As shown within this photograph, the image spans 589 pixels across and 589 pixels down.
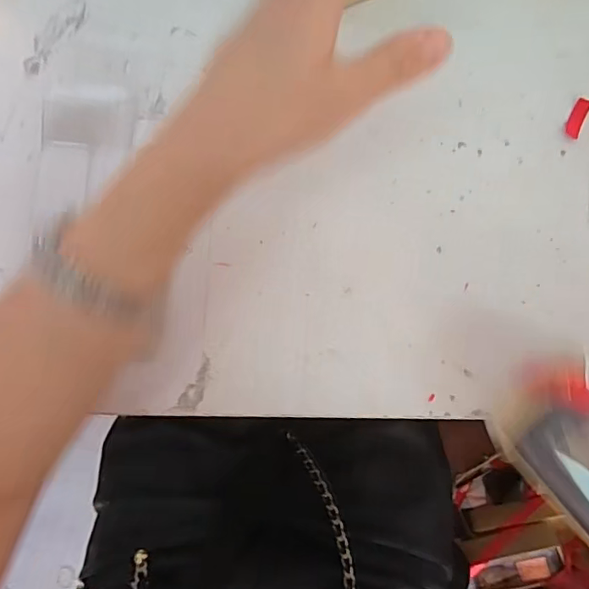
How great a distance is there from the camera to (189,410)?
0.317 metres

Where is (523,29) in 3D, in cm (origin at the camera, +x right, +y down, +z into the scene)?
(17.2, -19.9, 33.9)

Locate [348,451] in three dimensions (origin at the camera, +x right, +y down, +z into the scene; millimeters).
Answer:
(56, 153, 485)

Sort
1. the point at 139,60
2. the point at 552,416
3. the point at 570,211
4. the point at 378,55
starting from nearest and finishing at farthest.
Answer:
the point at 378,55
the point at 552,416
the point at 570,211
the point at 139,60

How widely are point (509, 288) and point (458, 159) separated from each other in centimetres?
9.6

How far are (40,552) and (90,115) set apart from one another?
0.991 metres

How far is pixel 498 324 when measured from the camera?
0.310m

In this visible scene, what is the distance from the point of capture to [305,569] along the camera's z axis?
401 millimetres

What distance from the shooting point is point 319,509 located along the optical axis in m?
0.440

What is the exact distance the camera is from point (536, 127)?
1.061ft

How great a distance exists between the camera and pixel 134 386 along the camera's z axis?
1.038 feet

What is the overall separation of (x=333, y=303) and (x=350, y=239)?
0.147 ft

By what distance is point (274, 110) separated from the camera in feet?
0.646

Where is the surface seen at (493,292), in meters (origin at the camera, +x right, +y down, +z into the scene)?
(0.135, -0.002, 0.314)

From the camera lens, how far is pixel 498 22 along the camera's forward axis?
340mm

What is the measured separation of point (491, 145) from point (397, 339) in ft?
0.497

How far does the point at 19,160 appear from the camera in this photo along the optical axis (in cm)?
34.9

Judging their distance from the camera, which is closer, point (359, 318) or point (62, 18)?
point (359, 318)

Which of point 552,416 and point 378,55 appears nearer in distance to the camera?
point 378,55

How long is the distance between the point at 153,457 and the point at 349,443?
0.192 metres

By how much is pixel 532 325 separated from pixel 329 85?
21.1 cm

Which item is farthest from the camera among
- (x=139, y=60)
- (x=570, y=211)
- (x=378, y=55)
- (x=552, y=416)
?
(x=139, y=60)

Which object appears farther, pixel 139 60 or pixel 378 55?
pixel 139 60
